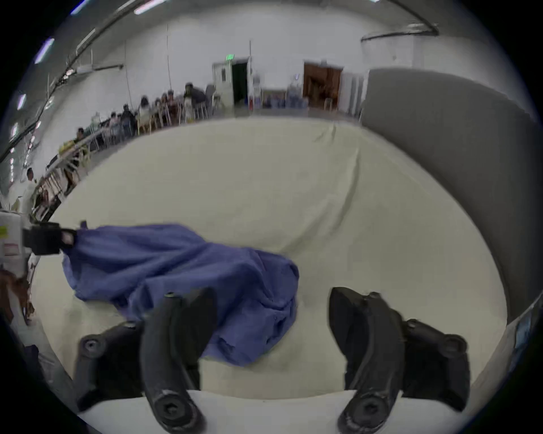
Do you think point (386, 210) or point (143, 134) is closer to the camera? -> point (386, 210)
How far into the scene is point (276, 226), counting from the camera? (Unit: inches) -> 10.5 inches
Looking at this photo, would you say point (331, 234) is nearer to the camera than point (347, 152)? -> yes
